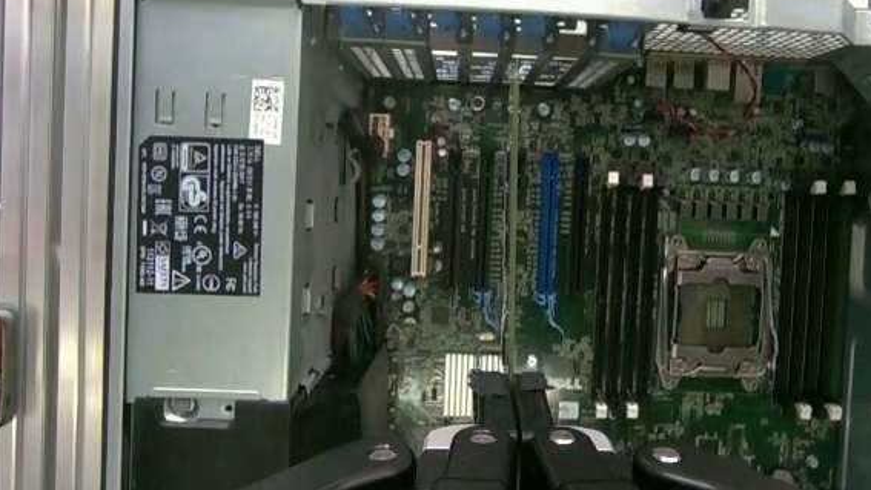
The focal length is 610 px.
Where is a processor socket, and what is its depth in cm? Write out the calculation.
Position in the image: (716, 295)
Edges: (714, 376), (716, 252)
Apparent size = sqrt((716 - 714)^2 + (376 - 252)^2) = 124 px
Real size ≈ 8.3 cm
Depth = focal length * real size / apparent size = 610 * 8.3 / 124 = 40.8 cm
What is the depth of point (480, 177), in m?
0.39
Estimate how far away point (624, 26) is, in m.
0.28
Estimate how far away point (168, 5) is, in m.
0.24
